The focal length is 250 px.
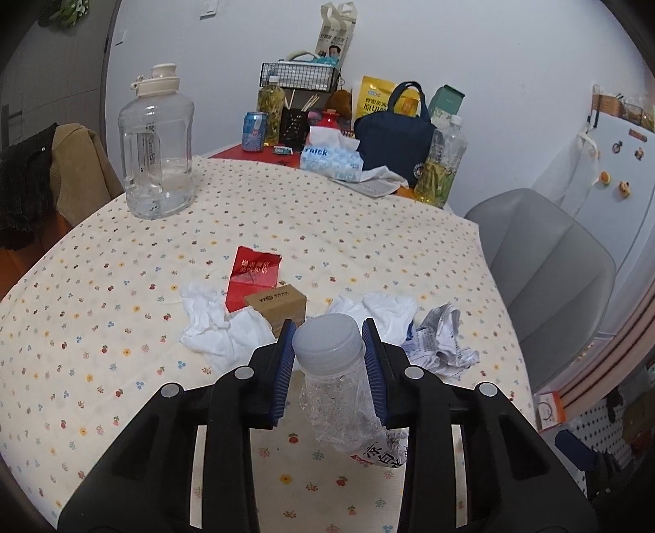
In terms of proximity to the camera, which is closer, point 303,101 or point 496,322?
point 496,322

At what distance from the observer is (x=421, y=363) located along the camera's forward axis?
0.585 feet

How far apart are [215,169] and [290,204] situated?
0.231 meters

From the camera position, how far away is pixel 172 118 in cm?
25.1

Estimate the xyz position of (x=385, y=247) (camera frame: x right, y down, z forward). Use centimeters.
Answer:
(8.6, -2.3, 36.1)

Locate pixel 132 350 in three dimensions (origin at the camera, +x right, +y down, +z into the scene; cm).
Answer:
(-16.6, 7.5, 15.8)

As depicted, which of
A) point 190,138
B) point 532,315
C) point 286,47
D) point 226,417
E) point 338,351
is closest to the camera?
point 226,417

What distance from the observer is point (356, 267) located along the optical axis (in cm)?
30.8

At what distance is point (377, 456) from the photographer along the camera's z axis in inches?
4.11

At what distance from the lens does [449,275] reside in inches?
13.35

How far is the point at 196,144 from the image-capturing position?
982mm

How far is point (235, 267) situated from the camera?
230mm

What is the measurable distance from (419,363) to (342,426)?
9.8 centimetres

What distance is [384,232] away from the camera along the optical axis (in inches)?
15.55

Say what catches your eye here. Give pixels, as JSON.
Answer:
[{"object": "crushed clear bottle", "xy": [334, 381]}]

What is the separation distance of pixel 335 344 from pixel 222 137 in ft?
3.728

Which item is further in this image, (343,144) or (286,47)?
(286,47)

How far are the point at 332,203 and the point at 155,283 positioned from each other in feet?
1.046
